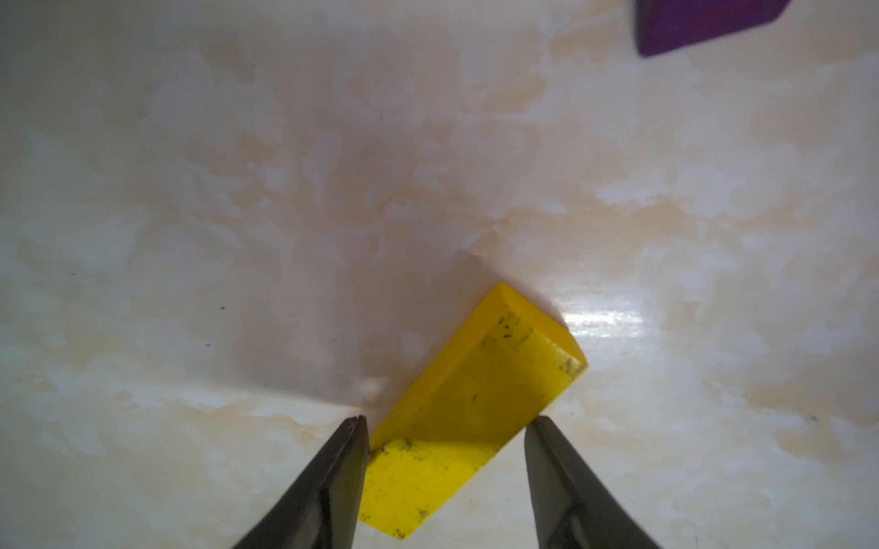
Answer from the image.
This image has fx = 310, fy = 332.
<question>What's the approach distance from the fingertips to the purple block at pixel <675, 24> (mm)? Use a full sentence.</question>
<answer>Looking down the gripper's axis, the fingertips are behind the purple block at pixel <675, 24> by 12mm.</answer>
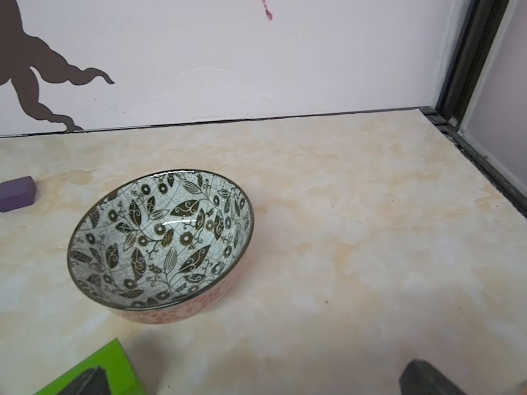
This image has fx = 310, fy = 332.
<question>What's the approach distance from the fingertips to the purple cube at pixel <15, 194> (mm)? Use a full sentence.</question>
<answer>Looking down the gripper's axis, the fingertips are behind the purple cube at pixel <15, 194> by 222mm.</answer>
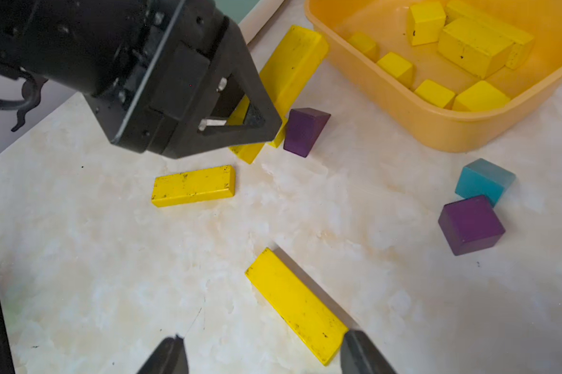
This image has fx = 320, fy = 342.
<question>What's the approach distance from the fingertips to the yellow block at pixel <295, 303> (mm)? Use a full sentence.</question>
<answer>Looking down the gripper's axis, the fingertips are behind the yellow block at pixel <295, 303> by 120mm.</answer>
